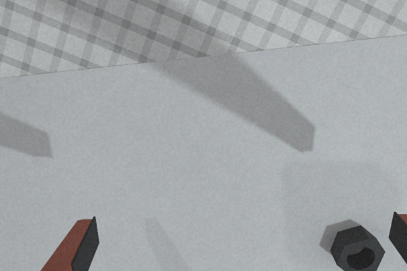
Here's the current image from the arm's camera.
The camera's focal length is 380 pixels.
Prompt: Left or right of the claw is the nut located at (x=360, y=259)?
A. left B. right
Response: B

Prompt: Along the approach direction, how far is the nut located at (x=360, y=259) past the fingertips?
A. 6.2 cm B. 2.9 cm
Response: B

